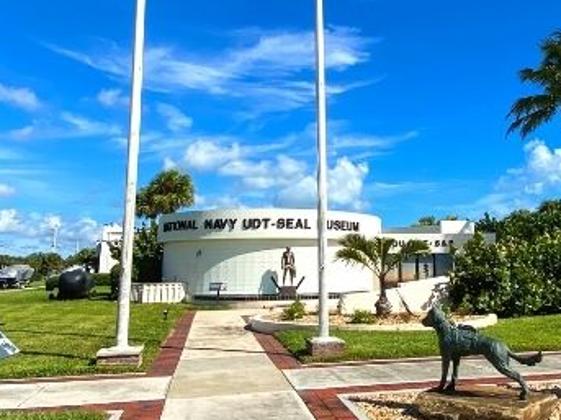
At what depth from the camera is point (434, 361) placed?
11.7 metres

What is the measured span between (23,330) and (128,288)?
7.42m

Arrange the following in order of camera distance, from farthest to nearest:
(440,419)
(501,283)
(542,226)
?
(542,226), (501,283), (440,419)

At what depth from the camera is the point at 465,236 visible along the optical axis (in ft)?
117

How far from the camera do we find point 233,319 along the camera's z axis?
22119 millimetres

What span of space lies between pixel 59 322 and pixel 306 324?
780cm

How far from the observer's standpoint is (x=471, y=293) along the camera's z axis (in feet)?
67.0

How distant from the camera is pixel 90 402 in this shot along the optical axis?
9387 mm

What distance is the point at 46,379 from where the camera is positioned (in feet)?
37.3

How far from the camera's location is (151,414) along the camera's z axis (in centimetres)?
847

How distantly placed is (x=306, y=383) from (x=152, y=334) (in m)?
7.64

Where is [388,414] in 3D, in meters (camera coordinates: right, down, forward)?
(1.29, 2.37, 7.80)

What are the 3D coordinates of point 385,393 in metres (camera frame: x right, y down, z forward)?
(1.47, 2.49, 9.13)

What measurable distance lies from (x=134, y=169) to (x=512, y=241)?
567 inches

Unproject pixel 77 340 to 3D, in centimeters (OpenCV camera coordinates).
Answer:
(-446, 292, 1613)

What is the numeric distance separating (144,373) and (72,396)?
6.10 feet

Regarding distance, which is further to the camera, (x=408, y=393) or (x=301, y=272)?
(x=301, y=272)

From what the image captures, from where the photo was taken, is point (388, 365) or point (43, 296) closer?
point (388, 365)

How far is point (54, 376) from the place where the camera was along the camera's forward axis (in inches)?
454

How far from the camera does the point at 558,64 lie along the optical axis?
3008cm

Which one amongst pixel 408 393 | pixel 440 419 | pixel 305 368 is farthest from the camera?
pixel 305 368

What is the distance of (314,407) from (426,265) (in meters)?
28.9

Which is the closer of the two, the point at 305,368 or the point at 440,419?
the point at 440,419
